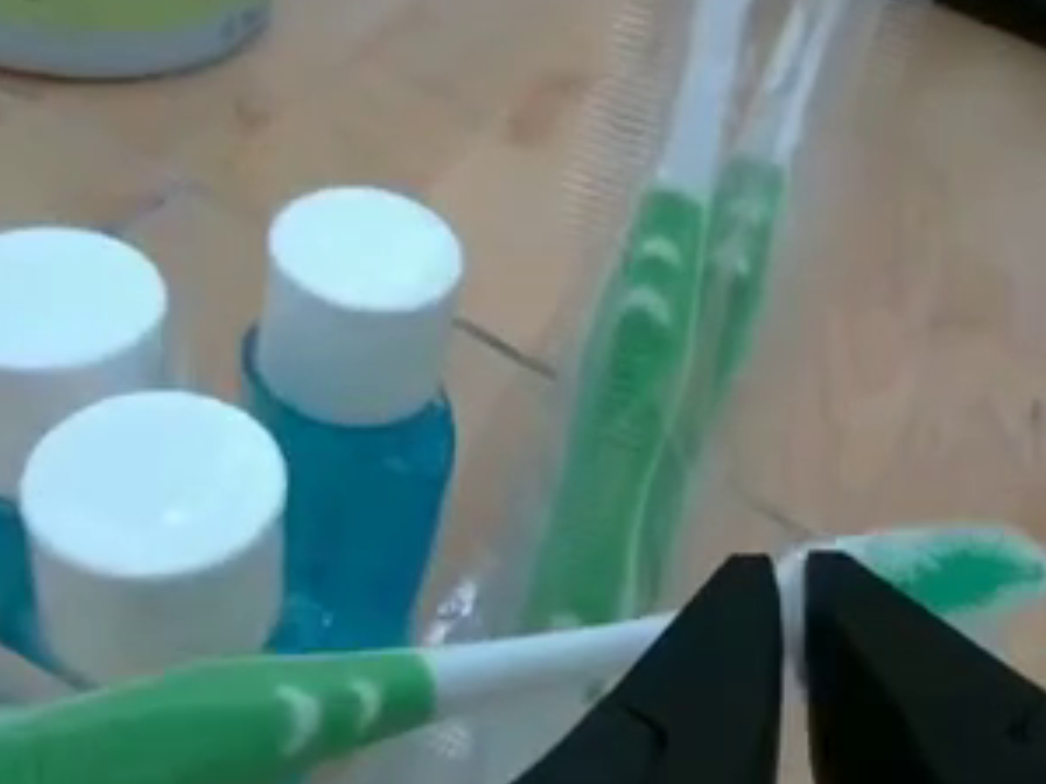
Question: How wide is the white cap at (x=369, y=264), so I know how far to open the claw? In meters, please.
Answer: roughly 0.021 m

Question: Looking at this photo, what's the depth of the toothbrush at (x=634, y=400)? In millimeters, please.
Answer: roughly 124 mm

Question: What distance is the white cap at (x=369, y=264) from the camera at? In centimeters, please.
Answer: roughly 12.9 cm

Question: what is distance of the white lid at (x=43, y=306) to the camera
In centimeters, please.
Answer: roughly 11.4 cm

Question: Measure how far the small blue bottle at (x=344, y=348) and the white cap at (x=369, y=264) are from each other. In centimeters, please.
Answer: roughly 1.0 cm

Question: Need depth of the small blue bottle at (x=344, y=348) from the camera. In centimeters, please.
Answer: roughly 12.8 cm

